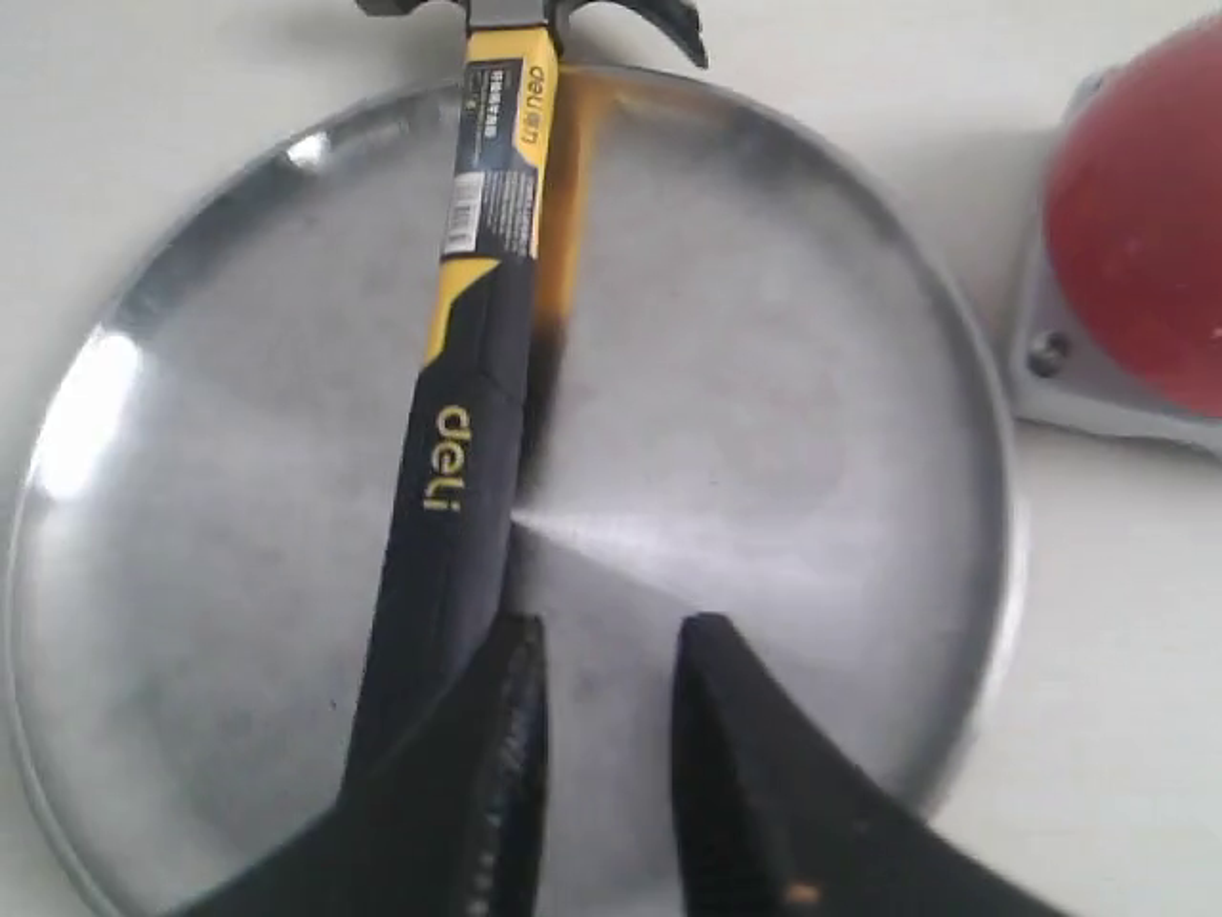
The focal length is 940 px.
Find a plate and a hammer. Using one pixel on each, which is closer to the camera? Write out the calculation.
Plate: pixel (770, 444), depth ≈ 25.3 cm
Hammer: pixel (447, 545), depth ≈ 22.9 cm
Compare the depths: 22.9 < 25.3
Closer: hammer
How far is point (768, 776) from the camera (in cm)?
7.9
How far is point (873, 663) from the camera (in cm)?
22.6
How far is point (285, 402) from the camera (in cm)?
28.2
